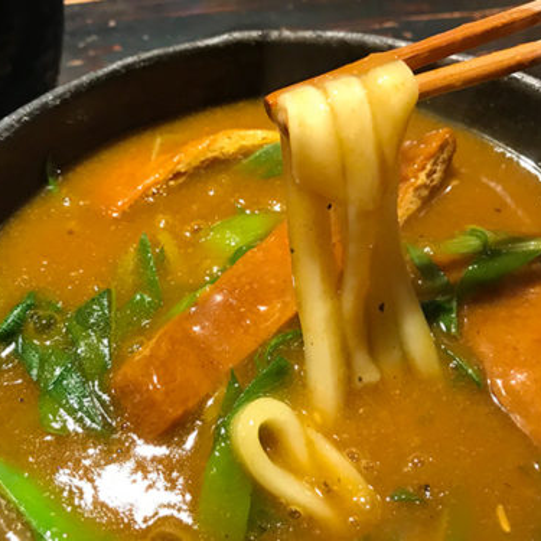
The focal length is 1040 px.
Query: I want to know how far the fried tofu slice at [238, 315] is from the camera.
Result: 0.264 m
Query: Quick one: depth of the green onion at [489, 270]?
Result: 0.278 m
